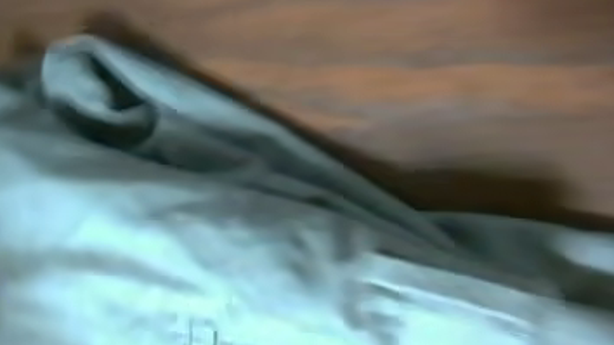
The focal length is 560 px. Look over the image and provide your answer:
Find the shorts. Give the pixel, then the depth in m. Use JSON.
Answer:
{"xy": [196, 234], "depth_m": 0.221}

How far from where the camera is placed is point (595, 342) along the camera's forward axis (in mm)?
194

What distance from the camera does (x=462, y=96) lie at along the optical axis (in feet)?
0.684

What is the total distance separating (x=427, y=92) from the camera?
21.2 centimetres

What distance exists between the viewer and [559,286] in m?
0.199

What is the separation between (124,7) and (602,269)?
0.217m

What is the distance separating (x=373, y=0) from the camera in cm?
21.6

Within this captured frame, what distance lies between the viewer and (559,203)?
0.660 feet

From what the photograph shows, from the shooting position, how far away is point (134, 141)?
244 millimetres

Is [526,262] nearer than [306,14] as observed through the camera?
Yes

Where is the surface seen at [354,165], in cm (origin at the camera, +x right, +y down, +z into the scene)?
(1.7, -0.2, 22.3)

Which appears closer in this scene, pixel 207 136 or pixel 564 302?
pixel 564 302

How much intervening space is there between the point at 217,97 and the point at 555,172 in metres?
0.129

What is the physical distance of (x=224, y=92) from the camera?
23.9 centimetres

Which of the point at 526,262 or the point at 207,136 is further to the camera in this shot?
the point at 207,136

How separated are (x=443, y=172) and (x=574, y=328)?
0.066 metres

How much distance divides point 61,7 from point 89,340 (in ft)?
0.526

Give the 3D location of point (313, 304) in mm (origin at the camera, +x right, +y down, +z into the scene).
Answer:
(2, 49, 210)
